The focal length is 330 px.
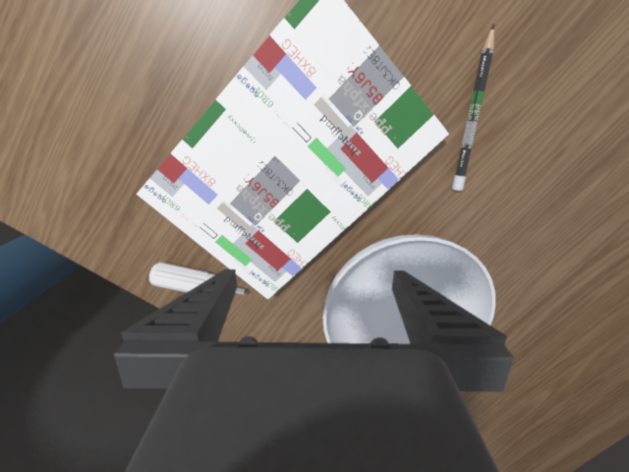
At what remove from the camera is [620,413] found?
0.470 meters

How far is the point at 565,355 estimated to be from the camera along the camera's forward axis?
0.426m

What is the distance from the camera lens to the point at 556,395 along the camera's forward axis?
0.452m

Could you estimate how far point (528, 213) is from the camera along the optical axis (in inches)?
13.81

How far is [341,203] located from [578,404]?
0.463 meters

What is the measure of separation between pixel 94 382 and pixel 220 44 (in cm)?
56.6

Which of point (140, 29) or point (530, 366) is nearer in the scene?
point (140, 29)

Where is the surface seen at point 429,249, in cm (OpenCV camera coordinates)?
(12.2, 1.4, 34.4)

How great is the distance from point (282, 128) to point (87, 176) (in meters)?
0.201

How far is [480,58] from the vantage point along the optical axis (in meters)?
0.294

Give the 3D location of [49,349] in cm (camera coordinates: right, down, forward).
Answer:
(-43.9, 18.8, 54.1)

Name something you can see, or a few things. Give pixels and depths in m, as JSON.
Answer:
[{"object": "pencil", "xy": [474, 110], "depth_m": 0.301}, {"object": "bowl", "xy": [372, 297], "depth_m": 0.378}, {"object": "screwdriver", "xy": [179, 277], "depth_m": 0.339}, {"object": "book", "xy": [295, 147], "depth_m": 0.291}]

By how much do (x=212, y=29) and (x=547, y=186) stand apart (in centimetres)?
35.8

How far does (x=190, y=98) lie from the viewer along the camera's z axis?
0.298 meters

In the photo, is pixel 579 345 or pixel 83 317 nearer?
pixel 579 345

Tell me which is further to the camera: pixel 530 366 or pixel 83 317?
pixel 83 317

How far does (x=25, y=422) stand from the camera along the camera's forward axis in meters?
0.449

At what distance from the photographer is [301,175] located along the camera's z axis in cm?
30.0
